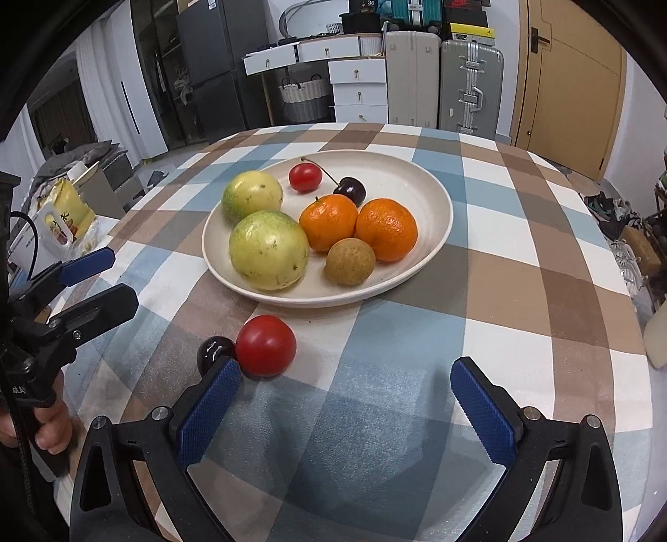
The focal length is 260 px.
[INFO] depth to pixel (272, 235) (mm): 134
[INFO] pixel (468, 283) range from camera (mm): 160
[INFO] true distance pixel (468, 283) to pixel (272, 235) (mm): 129
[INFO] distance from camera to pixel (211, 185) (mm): 305
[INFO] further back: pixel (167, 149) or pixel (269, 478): pixel (167, 149)
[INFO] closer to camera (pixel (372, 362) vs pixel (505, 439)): pixel (505, 439)
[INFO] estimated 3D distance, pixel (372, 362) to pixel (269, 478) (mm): 85
